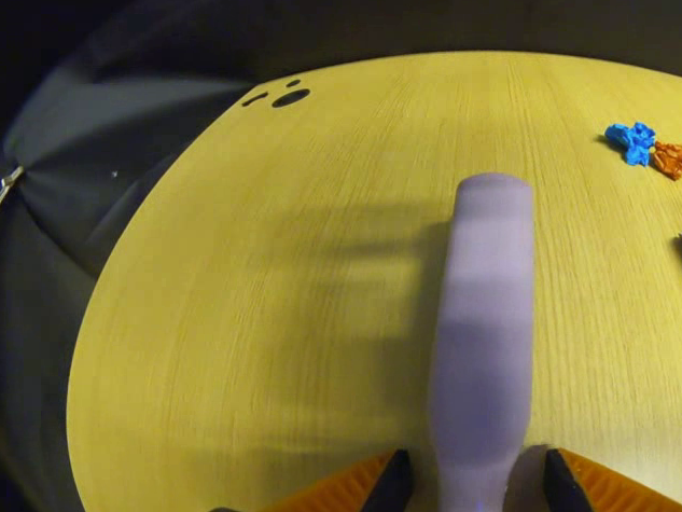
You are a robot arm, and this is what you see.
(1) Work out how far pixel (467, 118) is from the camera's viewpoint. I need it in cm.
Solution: 26.6 centimeters
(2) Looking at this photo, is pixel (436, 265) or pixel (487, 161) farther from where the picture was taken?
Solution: pixel (487, 161)
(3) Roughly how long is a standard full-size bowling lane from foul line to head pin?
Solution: About 18 metres (60 feet)
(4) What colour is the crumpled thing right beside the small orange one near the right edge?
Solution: The crumpled thing is bright blue.
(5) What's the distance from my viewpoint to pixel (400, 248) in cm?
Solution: 19.5 centimeters
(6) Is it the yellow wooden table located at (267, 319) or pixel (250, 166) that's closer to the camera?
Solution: the yellow wooden table located at (267, 319)
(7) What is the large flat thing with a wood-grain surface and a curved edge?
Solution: A table
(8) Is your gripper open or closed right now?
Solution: Open, at least partly
